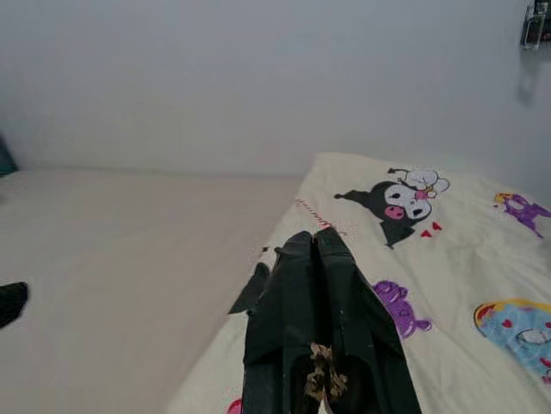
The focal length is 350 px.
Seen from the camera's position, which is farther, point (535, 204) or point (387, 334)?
point (535, 204)

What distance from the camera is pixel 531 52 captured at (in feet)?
2.31

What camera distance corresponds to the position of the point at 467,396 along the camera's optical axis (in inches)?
15.97

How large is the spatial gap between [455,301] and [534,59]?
53.6 cm

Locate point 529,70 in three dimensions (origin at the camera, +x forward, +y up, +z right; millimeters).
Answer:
(717, 273, 521)

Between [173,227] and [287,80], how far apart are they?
46.7cm

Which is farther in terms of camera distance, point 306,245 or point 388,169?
point 388,169

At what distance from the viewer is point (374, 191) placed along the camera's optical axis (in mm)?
796

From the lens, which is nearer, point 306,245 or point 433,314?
point 306,245

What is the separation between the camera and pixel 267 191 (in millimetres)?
973

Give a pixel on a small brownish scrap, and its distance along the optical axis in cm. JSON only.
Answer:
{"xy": [324, 380], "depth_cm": 6.4}

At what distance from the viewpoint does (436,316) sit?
1.651 ft

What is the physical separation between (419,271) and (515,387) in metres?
0.21

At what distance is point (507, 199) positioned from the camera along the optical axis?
2.338 feet

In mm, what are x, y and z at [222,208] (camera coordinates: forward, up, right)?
(926, -12, -139)

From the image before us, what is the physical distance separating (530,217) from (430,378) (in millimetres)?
434

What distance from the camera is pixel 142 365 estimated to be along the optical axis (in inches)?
21.71

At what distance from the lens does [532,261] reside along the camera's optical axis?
580 mm
